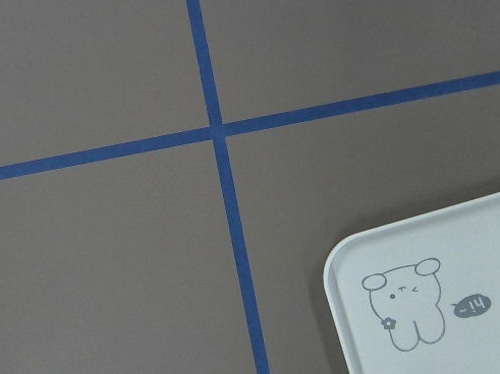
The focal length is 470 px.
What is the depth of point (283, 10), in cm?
35.9
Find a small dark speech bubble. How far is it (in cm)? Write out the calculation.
Location: (475, 305)
Edges: (454, 309), (490, 301)
Size in pixels = √((490 - 454)² + (309 - 301)²) = 37 px
Actual size ≈ 2.8 cm
Depth = focal length × actual size / size in pixels = 470 × 2.8 / 37 = 35.6 cm
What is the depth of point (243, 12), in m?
0.359
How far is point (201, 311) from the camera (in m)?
0.361
